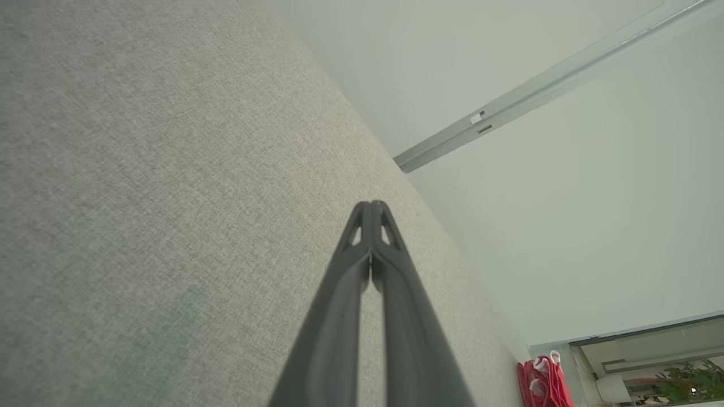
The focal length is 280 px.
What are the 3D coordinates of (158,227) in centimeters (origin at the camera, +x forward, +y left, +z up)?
(12.7, 9.4, -1.5)

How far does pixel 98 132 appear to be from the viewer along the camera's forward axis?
121mm

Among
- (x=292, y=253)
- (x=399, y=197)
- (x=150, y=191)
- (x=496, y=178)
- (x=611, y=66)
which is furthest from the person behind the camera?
(x=496, y=178)

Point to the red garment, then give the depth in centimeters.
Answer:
(543, 384), 41.4 centimeters

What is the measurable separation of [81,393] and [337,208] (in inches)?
6.72

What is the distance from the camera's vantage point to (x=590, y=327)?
94.9cm

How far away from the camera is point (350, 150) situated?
0.944 ft

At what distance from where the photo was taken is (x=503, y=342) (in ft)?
1.38

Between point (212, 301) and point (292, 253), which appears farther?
point (292, 253)

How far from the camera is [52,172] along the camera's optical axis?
0.342 feet

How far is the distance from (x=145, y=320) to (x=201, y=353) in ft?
0.09

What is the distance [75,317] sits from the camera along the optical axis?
0.10 meters

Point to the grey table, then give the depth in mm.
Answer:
(141, 198), 125 mm

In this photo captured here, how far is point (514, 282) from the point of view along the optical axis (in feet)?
2.99

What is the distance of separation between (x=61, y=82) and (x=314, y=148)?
15.4 centimetres

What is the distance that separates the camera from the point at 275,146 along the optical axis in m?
0.20

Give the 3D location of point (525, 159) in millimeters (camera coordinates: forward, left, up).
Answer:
(681, -407, 87)

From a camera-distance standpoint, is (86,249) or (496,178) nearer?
(86,249)

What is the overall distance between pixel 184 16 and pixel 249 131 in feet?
0.31
